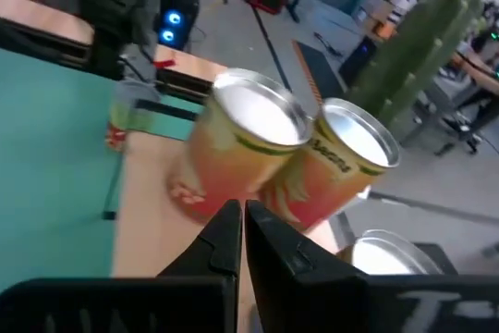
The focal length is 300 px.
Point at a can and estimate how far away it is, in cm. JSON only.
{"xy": [253, 124], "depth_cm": 16.9}
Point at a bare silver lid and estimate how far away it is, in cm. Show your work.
Position in the image: (260, 104)
Opposite edges: (215, 80), (311, 134)
Size in the image = √((311 − 215)² + (134 − 80)²) = 110 px
Real size ≈ 6.8 cm
Distance from the camera = focal length × real size / size in the image = 300 × 6.8 / 110 = 18.5 cm
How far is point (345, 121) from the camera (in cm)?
21.8
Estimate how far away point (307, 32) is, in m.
3.881
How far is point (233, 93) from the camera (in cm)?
17.8
